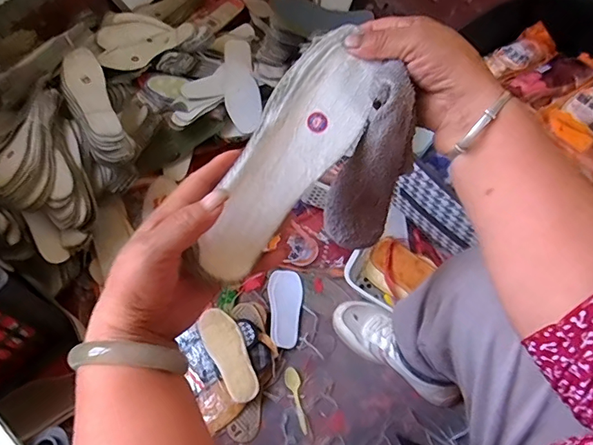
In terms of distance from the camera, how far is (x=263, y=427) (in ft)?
2.475

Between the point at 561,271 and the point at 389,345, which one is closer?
the point at 561,271

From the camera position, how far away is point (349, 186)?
0.396 meters

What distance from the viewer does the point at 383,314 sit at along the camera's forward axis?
800mm

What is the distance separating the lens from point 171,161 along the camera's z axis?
94.3 centimetres

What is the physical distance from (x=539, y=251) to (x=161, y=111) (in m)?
0.808

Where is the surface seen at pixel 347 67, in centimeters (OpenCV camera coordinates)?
(4.0, -12.1, 35.6)

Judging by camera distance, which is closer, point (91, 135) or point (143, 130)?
point (91, 135)

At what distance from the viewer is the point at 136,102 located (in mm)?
943

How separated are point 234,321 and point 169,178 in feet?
1.103

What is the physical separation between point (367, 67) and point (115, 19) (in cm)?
84.6

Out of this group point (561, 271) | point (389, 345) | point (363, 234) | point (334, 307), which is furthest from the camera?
point (334, 307)

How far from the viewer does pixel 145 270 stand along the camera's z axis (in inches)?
10.63

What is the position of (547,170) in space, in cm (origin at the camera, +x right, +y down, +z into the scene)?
(17.6, -3.6, 32.3)

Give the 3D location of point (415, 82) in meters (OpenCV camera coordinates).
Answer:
(0.091, -0.107, 0.350)

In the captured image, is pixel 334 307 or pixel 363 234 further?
pixel 334 307

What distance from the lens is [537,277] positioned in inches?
12.76

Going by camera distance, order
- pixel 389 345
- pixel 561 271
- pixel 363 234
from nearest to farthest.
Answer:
1. pixel 561 271
2. pixel 363 234
3. pixel 389 345

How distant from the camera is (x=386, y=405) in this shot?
0.778 meters

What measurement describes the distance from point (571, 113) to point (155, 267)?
0.720 m

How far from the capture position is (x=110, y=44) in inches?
37.53

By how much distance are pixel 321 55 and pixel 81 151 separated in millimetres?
630

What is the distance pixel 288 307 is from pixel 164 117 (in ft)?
1.533
